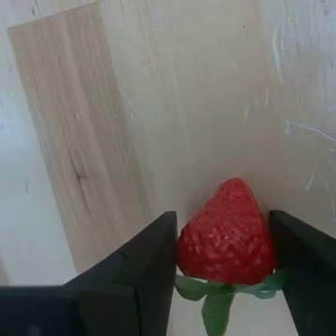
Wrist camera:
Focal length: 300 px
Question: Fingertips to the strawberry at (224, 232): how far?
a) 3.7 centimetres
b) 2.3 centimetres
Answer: b

